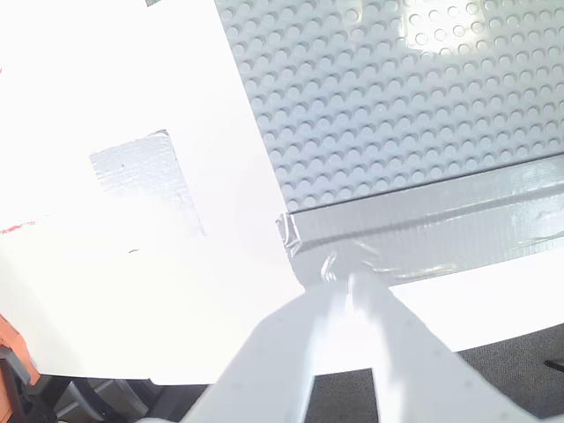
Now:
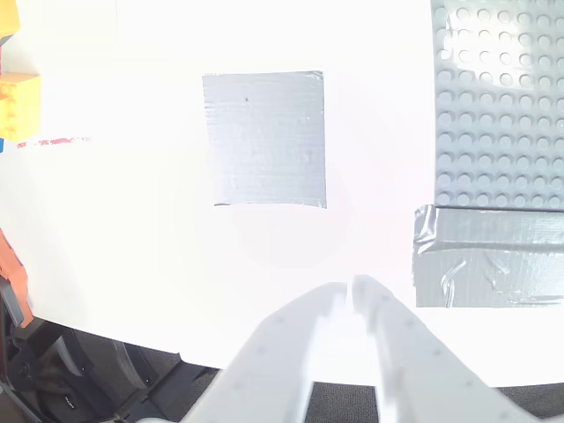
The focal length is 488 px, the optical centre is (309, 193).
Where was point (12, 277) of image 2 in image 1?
[13, 344]
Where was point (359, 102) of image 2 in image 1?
[200, 145]
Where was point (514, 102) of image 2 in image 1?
[326, 104]
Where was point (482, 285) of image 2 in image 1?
[361, 270]
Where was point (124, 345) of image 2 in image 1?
[127, 383]
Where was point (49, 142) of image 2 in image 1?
[7, 230]
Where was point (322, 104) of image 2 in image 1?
[174, 154]
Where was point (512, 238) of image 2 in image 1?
[371, 223]
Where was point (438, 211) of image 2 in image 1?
[292, 216]
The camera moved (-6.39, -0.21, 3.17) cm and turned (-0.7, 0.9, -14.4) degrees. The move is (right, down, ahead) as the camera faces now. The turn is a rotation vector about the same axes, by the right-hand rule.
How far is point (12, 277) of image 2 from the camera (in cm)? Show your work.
In image 1: (13, 344)
Lens distortion: too large to triangulate
Estimated depth ≈ 24.9 cm
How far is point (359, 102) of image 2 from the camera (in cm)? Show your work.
In image 1: (200, 145)
Lens distortion: small
Without the rotation = (200, 145) rotated by (0.7, -0.9, 14.4) degrees = (208, 112)
Shift in x = 208 − 359 = -151 px
Pixels from centre = 208 − 309 = -101 px
Depth = (focal length × move right − pixels from centre × move ahead) ÷ shift = (488 × (-6.39) − (-101) × 3.17) ÷ (-151) = (-3118.32 − (-320.17)) ÷ (-151) = -2798.15 ÷ (-151) = 18.5 cm
